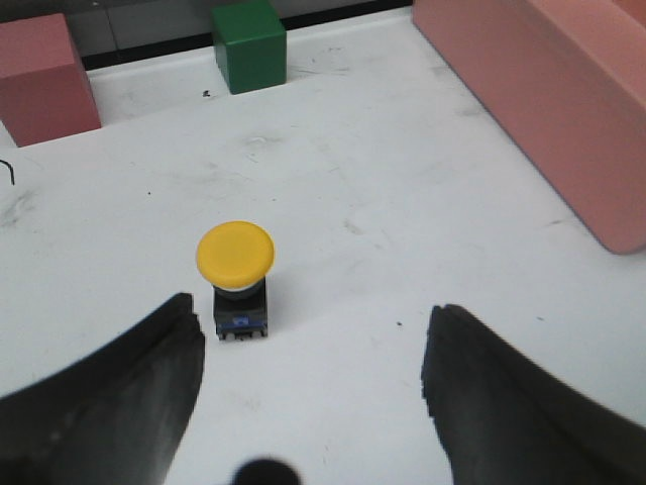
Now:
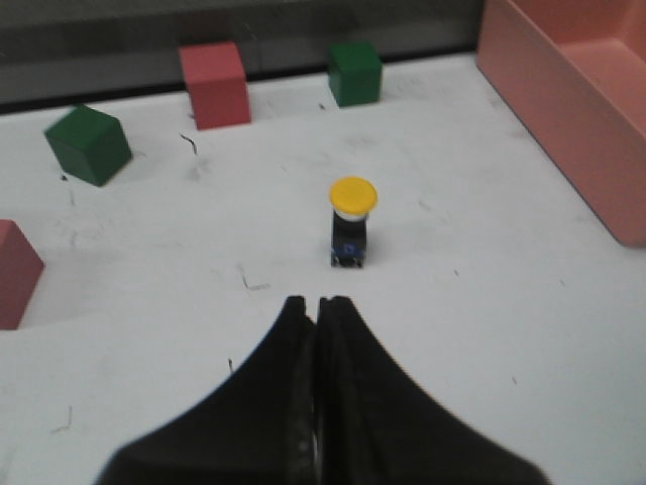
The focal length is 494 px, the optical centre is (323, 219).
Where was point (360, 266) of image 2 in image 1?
[264, 334]
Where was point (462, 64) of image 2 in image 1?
[394, 20]
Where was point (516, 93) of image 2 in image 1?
[463, 56]
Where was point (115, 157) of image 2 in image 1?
out of view
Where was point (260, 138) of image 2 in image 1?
[118, 148]
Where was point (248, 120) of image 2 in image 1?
[97, 124]
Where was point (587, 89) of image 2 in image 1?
[564, 48]
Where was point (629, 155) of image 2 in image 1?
[629, 141]
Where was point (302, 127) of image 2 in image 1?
[179, 126]
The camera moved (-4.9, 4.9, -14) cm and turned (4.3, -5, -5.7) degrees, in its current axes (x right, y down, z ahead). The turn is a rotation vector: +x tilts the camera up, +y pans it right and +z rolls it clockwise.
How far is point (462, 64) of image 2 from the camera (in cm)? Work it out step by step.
Match in image 1: (394, 20)
Lens distortion: small
Corrected for the turn = (394, 20) rotated by (-4.3, 5, 5.7) degrees = (454, 69)
Shift in x = 454 - 462 = -8 px, too small to triangulate
Depth by eye: about 62.5 cm
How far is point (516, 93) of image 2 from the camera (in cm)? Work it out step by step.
Match in image 1: (463, 56)
Lens distortion: small
Corrected for the turn = (463, 56) rotated by (-4.3, 5, 5.7) degrees = (521, 109)
Shift in y = 109 - 93 = 16 px
Pixels from centre = 109 - 219 = -110 px
Depth = (focal length * move down - pixels from centre * move ahead) / shift = (494 * 4.9 - (-110) * (-14)) / 16 = (2420.6 - 1540) / 16 = 880.6 / 16 = 55.0 cm
